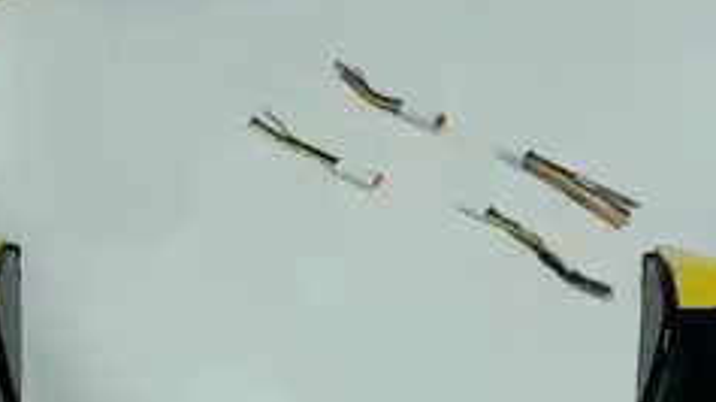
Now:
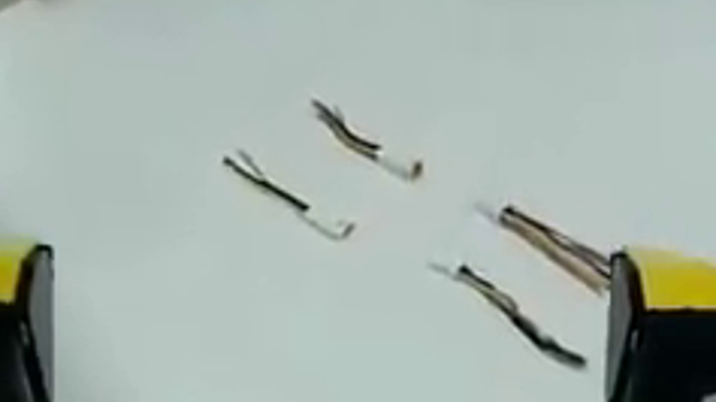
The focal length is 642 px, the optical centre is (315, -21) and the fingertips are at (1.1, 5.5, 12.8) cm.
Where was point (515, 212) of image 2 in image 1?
[537, 157]
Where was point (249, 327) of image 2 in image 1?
[286, 275]
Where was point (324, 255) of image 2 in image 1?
[354, 204]
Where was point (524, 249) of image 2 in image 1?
[548, 191]
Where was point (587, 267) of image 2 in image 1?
[609, 207]
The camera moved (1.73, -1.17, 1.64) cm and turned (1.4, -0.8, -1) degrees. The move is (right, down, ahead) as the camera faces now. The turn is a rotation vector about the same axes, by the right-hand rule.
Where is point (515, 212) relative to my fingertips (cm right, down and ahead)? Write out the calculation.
In image 1: (537, 157)
Lens distortion: too large to triangulate
Estimated depth ≈ 28.5 cm
Right of the camera ≈ 9.6 cm
Down from the camera ≈ 11.2 cm
Offset = (right, down, depth) − fingertips = (9.6, 11.2, 28.5) − (1.1, 5.5, 12.8) = (8.5, 5.7, 15.7) cm
Between the fingers? no
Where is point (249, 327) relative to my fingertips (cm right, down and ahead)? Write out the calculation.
In image 1: (286, 275)
Lens distortion: too large to triangulate
Estimated depth ≈ 25.6 cm
Right of the camera ≈ -3.0 cm
Down from the camera ≈ 15.6 cm
Offset = (right, down, depth) − fingertips = (-3.0, 15.6, 25.6) − (1.1, 5.5, 12.8) = (-4.1, 10.1, 12.8) cm
Between the fingers? no
